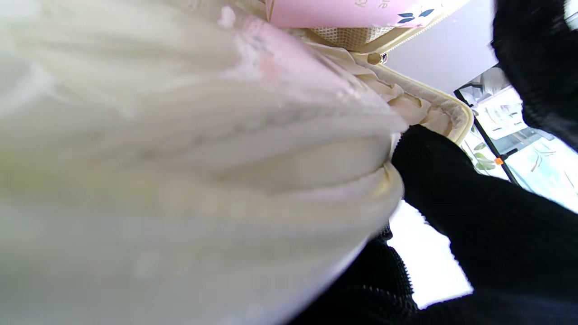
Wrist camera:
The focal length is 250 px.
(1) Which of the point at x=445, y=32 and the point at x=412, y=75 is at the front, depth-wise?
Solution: The point at x=445, y=32 sits closer.
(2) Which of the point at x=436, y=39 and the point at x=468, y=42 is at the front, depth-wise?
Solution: The point at x=436, y=39 sits closer.
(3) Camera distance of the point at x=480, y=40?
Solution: Roughly 50.8 centimeters.
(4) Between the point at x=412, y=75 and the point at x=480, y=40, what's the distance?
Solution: Somewhere around 14.2 centimeters.
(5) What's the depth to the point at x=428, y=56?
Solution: That's 48.6 centimeters.
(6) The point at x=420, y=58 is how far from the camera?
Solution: Its depth is about 48.2 centimeters.
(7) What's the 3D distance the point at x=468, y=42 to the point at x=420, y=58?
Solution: I'd say 11.5 centimeters.
